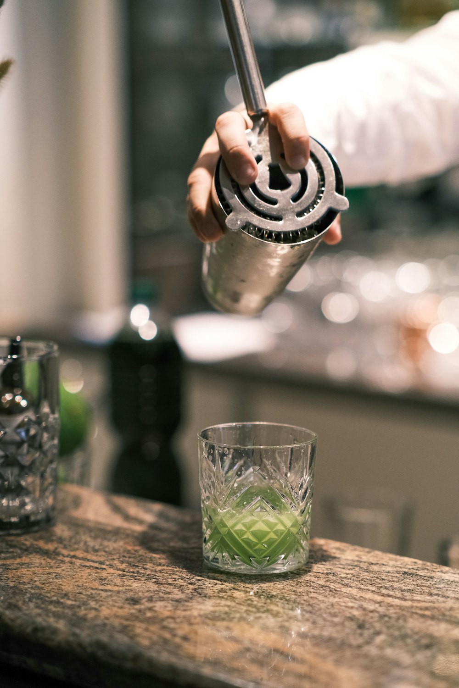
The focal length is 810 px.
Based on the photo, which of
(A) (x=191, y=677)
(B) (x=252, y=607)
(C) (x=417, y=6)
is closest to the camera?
(A) (x=191, y=677)

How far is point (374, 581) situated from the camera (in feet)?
1.88

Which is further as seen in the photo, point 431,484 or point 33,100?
point 33,100

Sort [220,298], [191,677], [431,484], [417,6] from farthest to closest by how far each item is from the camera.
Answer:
1. [417,6]
2. [431,484]
3. [220,298]
4. [191,677]

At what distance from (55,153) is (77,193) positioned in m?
0.14

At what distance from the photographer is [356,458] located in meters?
1.81

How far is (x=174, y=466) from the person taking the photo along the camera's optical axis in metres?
1.17

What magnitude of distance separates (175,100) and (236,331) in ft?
3.15

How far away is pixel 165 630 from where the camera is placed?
487mm

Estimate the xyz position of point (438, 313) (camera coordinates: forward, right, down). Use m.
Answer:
(1.95, 0.50, -0.07)

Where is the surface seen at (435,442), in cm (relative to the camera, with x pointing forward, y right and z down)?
(168, 43, 20)

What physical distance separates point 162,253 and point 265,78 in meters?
0.65

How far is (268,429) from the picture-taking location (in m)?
0.64

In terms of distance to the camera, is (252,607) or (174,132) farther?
(174,132)

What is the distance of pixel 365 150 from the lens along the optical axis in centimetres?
84

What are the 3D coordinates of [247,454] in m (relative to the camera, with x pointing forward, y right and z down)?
(0.59, 0.01, 0.08)

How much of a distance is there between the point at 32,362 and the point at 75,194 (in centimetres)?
204

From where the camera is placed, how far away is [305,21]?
248cm

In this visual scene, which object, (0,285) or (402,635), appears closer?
(402,635)

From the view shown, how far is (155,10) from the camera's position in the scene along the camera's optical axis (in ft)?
8.61

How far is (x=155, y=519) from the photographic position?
708 millimetres

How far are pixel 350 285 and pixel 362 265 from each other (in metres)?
0.18

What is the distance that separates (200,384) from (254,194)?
146 cm
